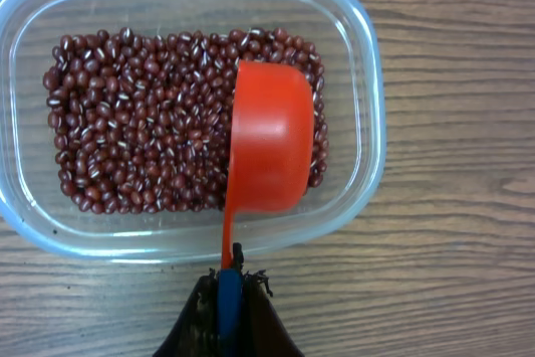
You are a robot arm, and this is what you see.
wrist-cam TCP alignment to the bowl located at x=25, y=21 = left: 12.2 centimeters; up: 7.4 centimeters
